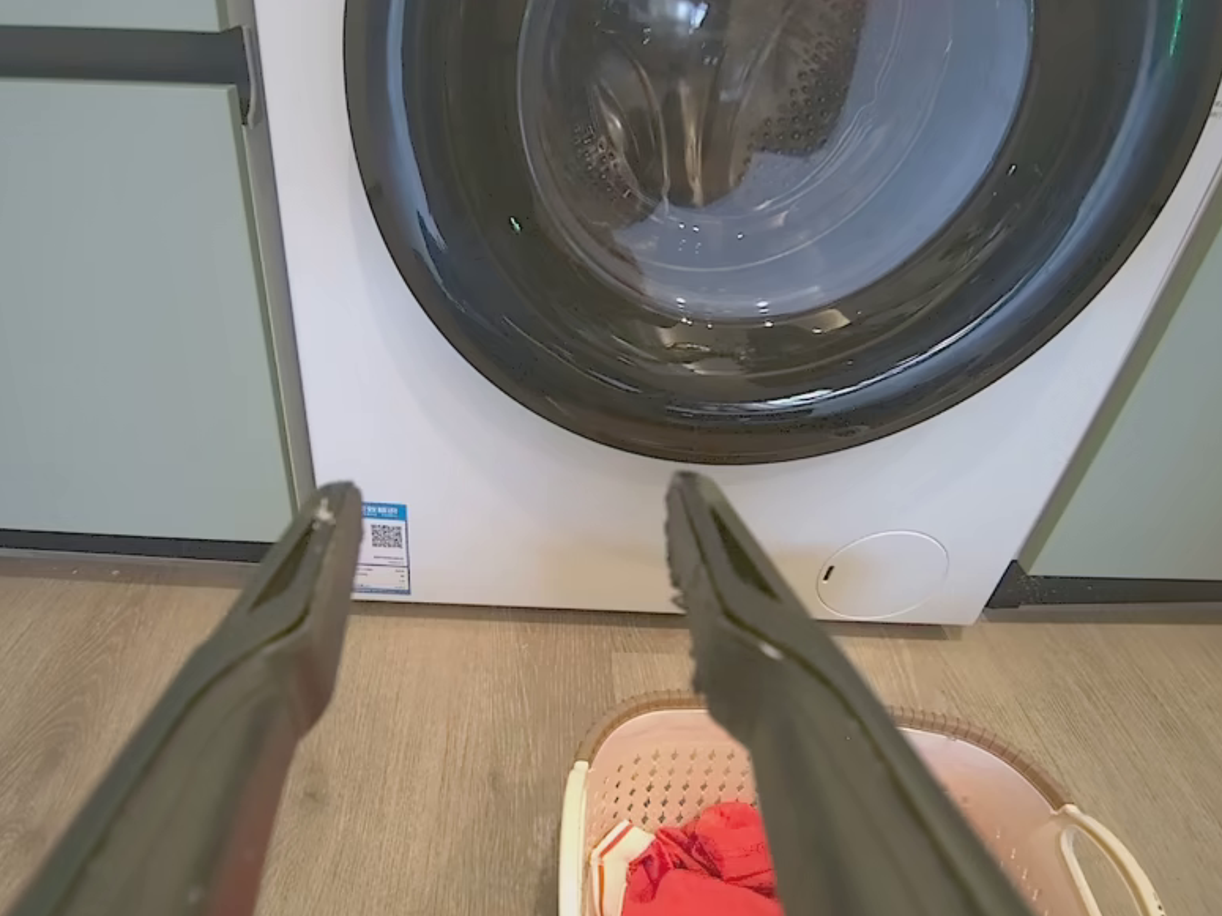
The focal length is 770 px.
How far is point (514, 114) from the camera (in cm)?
47.2
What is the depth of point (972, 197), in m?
0.478
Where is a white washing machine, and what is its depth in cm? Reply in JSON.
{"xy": [751, 128], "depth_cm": 49.0}
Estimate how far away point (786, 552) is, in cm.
65.8
